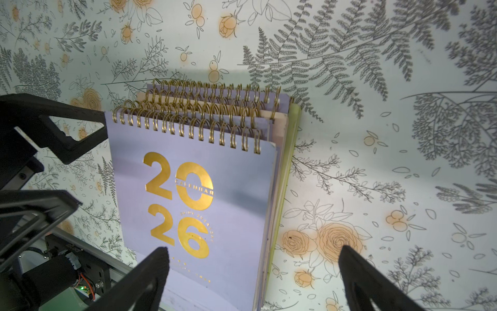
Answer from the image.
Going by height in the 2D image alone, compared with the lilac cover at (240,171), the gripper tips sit lower.
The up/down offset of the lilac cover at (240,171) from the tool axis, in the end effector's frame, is 2.9 centimetres up.
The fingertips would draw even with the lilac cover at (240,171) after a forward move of 3.6 centimetres.
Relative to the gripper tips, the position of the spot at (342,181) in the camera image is higher.
